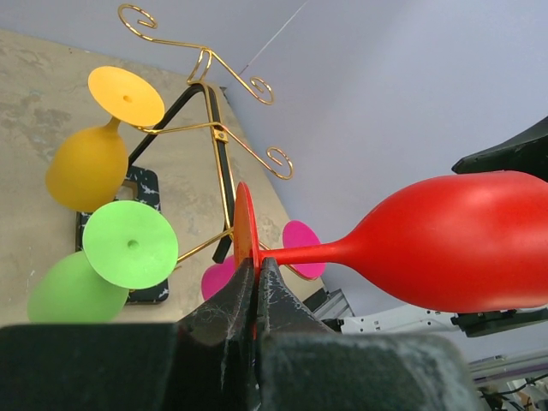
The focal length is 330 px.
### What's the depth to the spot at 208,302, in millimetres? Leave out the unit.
93

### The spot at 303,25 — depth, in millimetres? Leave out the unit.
930

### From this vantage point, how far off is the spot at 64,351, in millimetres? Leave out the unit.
31

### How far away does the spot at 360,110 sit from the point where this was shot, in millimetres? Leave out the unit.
860

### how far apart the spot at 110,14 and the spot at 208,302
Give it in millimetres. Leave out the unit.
793

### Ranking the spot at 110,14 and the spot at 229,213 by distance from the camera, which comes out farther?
spot at 110,14

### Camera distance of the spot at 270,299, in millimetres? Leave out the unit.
95

